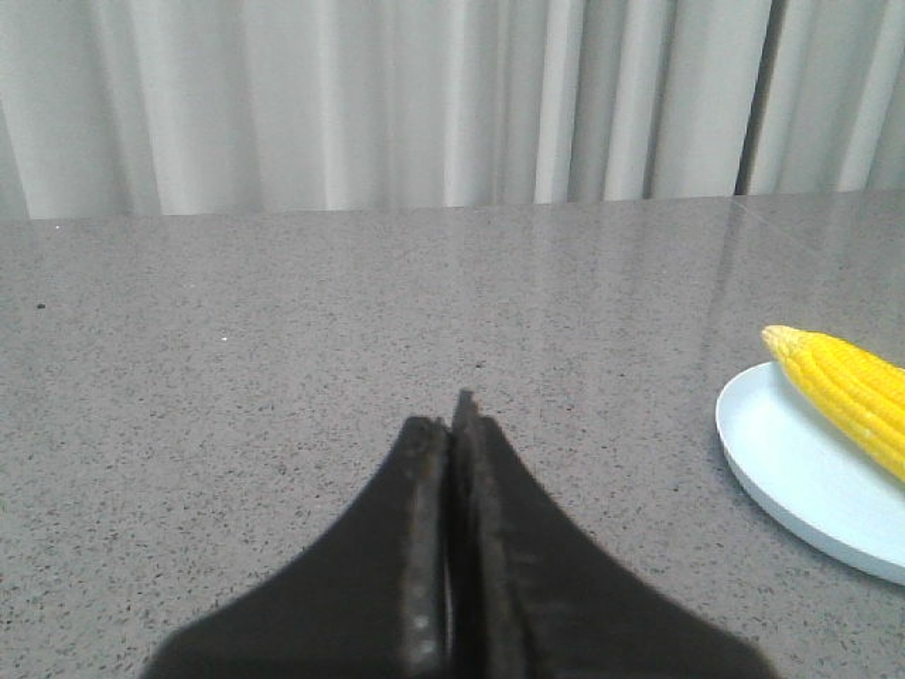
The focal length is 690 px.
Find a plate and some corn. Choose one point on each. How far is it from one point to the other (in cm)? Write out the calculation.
Plate: at (799, 467), depth: about 38.8 cm
Corn: at (850, 382), depth: about 39.0 cm
Offset in the image plane: about 5.5 cm
Depth offset = 39.0 - 38.8 = 0.2 cm
Total distance = sqrt(offset in the image plane^2 + depth offset^2) = sqrt(5.5^2 + 0.2^2) = 5.5 cm
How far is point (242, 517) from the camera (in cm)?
35.4
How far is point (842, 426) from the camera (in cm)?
39.2
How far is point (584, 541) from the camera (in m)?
0.08
